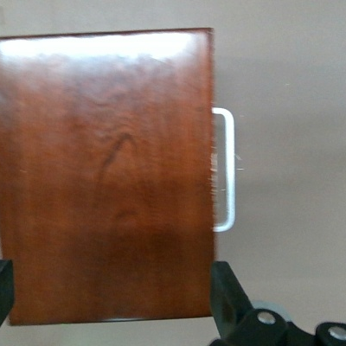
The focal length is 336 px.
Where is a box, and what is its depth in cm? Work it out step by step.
Pixel: (100, 173)
Edges: (104, 33), (117, 320)
Apparent size = sqrt((117 - 104)**2 + (320 - 33)**2) = 287 px
Actual size ~ 34.0 cm
Depth = focal length * actual size / apparent size = 336 * 34.0 / 287 = 39.8 cm
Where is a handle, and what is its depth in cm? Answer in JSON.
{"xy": [230, 169], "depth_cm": 59.4}
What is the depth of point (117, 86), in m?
0.371
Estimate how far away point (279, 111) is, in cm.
58.2
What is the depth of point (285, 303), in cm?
62.6
